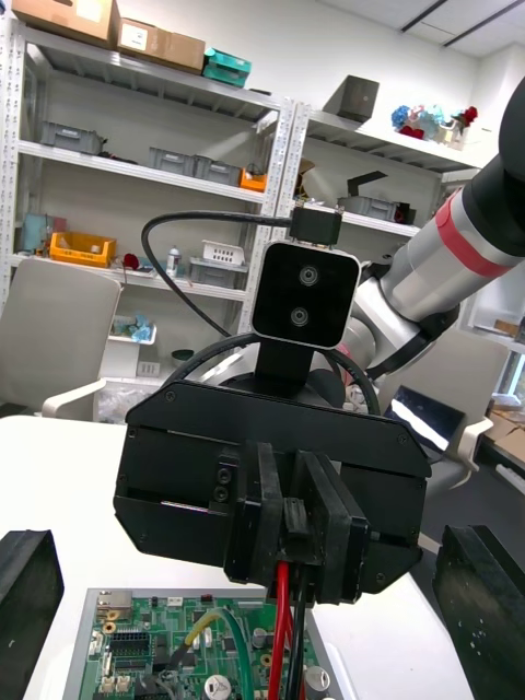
### Is the spot at <410, 200> nearer than 7 m to the camera or not? True or false?
true

### Looking at this photo, what's the depth of the spot at <252, 236>?
approximately 2.66 m

### Say whether the spot at <404, 498> sits closer to the lens than the spot at <49, 165> does. True or false?
true

### Is it the case that the spot at <171, 153> is closer to the camera than the spot at <431, 408>? True or false?
false

### Report the depth value at the spot at <97, 47>.
approximately 2.23 m

### Taking depth into account, what's the distance between the spot at <171, 153> and the spot at <97, 47>?
approximately 0.63 m

